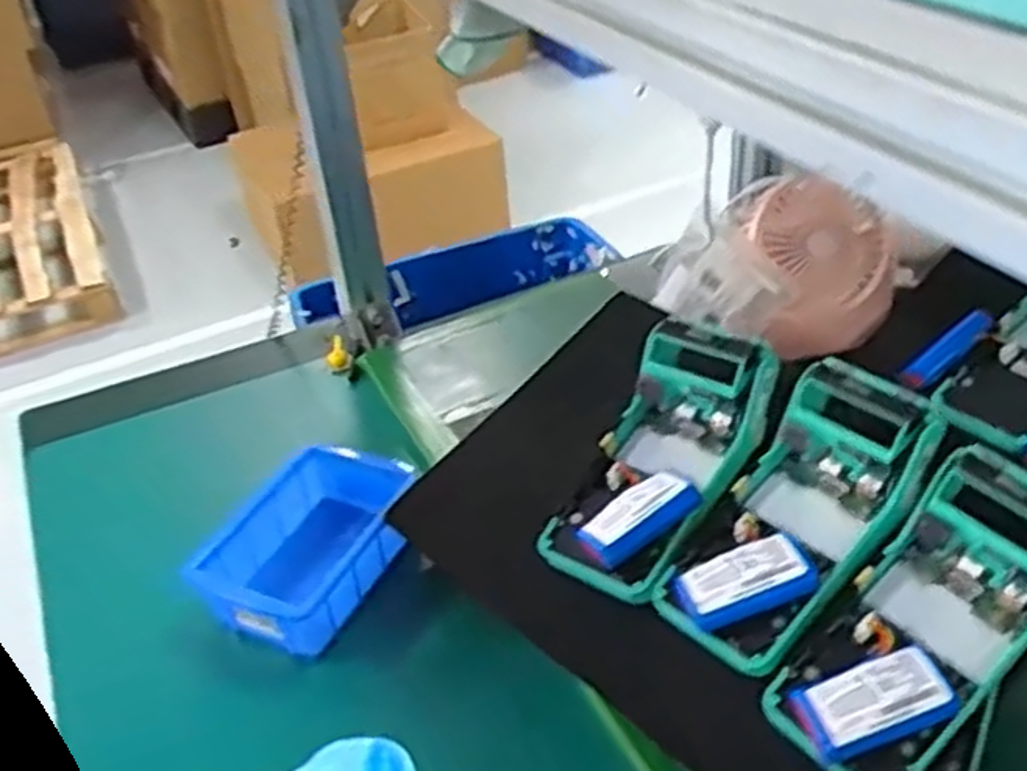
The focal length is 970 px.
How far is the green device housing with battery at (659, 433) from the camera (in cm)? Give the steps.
Edges: (733, 338), (597, 590)
Real span ≈ 16.9 cm
Span in pixels = √((733 − 597)² + (590 − 338)²) = 286 px
Depth = focal length × real span ÷ span in pixels = 970 × 16.9 ÷ 286 = 57.3 cm
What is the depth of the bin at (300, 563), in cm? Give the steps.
Edges: (380, 456), (233, 630)
Real span ≈ 15.4 cm
Span in pixels = √((380 − 233)² + (630 − 456)²) = 228 px
Depth = focal length × real span ÷ span in pixels = 970 × 15.4 ÷ 228 = 65.5 cm
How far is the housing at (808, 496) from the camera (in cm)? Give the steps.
Edges: (896, 384), (713, 655)
Real span ≈ 17.7 cm
Span in pixels = √((896 − 713)² + (655 − 384)²) = 327 px
Depth = focal length × real span ÷ span in pixels = 970 × 17.7 ÷ 327 = 52.5 cm
